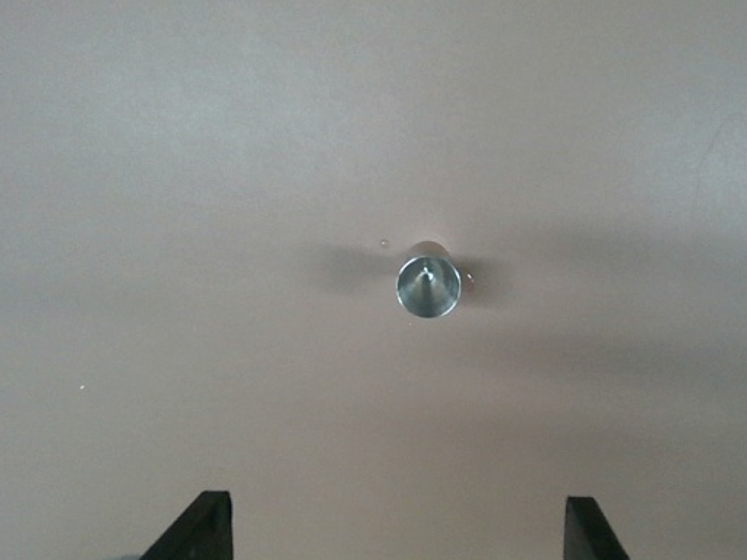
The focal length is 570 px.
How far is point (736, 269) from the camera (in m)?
0.540
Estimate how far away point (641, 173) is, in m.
0.518
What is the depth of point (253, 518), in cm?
59.8
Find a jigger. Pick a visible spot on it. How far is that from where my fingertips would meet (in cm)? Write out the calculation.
Where the fingertips would meet: at (398, 524), depth ≈ 16.4 cm
Jigger: at (430, 282), depth ≈ 43.2 cm
Forward = object depth − fingertip depth = 43.2 − 16.4 = 26.8 cm
Right of the fingertips ≈ 0.8 cm
Down from the fingertips ≈ -8.3 cm
Distance = √(forward² + right² + down²) = √(26.8² + 0.8² + (-8.3)²) = 28.1 cm
